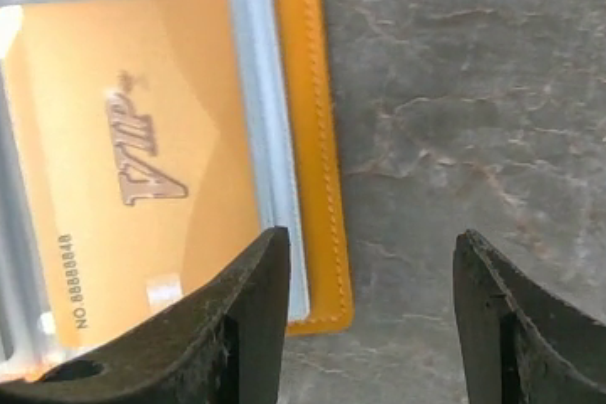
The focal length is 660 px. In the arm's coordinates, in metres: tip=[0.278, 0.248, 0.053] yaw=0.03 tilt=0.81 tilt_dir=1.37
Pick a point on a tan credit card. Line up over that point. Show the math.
Tan credit card: pixel (122, 85)
Spot straight below the gripper: (337, 215)
Error right in the picture ~ -0.055 m
Error up in the picture ~ 0.037 m
Picture right, in the arm's axes = (cos(yaw), sin(yaw)) = (cos(0.03), sin(0.03)) = (1.000, 0.030)
Picture up, in the arm's axes = (-sin(yaw), cos(yaw)) = (-0.030, 1.000)
Move = error right * picture right + error up * picture up = -0.055 * (1.000, 0.030) + 0.037 * (-0.030, 1.000) = (-0.056, 0.035) m
New position = tip + move = (0.278, 0.248) + (-0.056, 0.035) = (0.222, 0.283) m
Distance to move = sqrt((-0.056)**2 + 0.035**2) = 0.066 m
Already lined up (within 0.02 m)? 0.066 >= 0.02, so no
